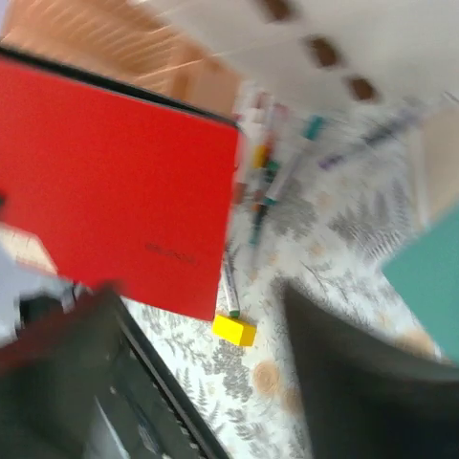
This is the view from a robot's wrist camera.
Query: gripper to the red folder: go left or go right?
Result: left
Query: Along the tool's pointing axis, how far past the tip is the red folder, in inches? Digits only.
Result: 4
